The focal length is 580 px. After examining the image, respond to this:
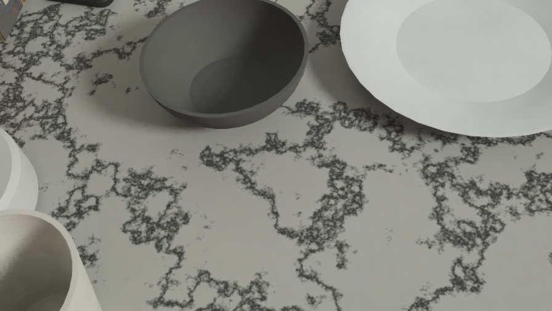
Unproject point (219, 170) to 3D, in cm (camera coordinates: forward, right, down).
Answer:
(40.0, -3.9, 1.0)

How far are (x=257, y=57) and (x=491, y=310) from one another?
246 mm

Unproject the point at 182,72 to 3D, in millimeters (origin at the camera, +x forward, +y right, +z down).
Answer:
(443, -71, -63)

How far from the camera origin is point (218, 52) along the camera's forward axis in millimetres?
455

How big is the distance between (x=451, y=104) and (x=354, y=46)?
84 millimetres

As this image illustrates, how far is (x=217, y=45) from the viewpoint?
1.493 feet

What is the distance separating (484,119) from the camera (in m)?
0.388

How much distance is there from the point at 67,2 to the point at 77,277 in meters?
0.324

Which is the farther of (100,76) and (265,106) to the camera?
(100,76)

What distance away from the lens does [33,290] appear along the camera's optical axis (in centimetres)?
34.4

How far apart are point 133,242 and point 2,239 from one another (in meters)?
0.084

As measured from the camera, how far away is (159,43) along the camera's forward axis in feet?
1.410

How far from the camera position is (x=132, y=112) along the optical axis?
0.437 meters

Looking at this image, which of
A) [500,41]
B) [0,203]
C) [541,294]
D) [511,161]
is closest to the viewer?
[541,294]

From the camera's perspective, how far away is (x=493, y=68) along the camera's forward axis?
0.425 m

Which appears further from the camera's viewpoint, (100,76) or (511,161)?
(100,76)

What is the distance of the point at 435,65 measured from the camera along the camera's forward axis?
43.3 centimetres

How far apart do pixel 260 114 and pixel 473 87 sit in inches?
6.20

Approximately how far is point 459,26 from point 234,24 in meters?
0.176

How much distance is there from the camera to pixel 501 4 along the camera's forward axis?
1.522 feet

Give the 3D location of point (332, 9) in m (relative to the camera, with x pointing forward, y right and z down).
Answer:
(0.484, 0.047, -0.122)

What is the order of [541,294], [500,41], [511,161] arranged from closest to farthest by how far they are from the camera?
[541,294]
[511,161]
[500,41]

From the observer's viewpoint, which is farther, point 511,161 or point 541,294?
point 511,161
